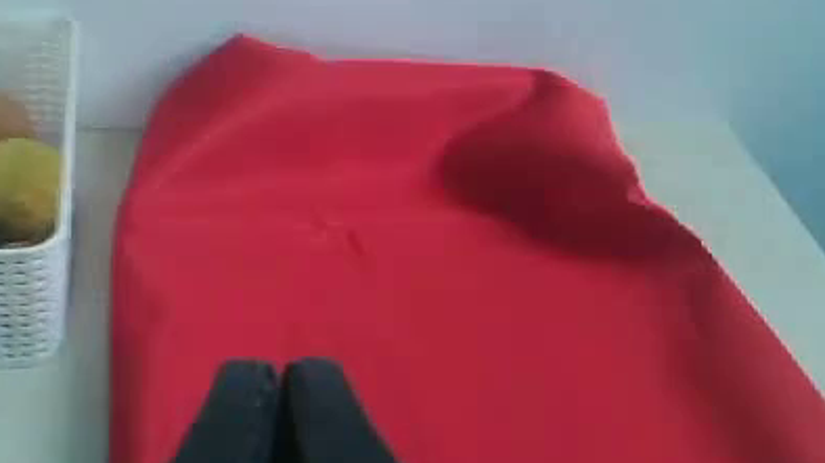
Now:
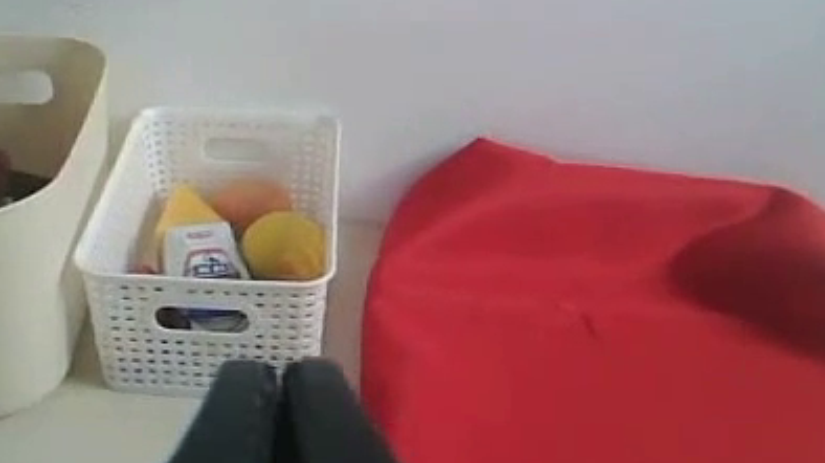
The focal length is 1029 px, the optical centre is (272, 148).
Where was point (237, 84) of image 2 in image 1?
out of view
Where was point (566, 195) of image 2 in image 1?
[330, 98]
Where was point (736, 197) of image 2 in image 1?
[502, 86]
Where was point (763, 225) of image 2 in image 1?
[528, 114]
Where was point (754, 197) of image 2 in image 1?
[520, 84]
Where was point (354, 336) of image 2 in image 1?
[103, 284]
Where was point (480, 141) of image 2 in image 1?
[239, 38]
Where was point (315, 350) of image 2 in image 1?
[54, 313]
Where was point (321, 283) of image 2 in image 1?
[50, 245]
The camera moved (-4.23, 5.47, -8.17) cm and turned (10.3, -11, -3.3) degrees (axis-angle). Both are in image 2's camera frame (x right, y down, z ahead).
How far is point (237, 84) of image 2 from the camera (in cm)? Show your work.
In image 1: out of view, so can't triangulate
Depth ≈ 72.9 cm
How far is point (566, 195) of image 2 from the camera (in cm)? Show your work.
In image 1: (330, 98)
Lens distortion: small
Without the rotation = (330, 98) rotated by (-10.3, 11, 3.3) degrees = (532, 295)
Shift in y = 295 - 195 = 100 px
Pixels from centre = 295 - 148 = 147 px
Depth = (focal length × move down - pixels from centre × move ahead) / shift = (1029 × 5.47 - 147 × (-8.17)) / 100 = (5628.63 - (-1200.99)) / 100 = 6829.62 / 100 = 68.3 cm
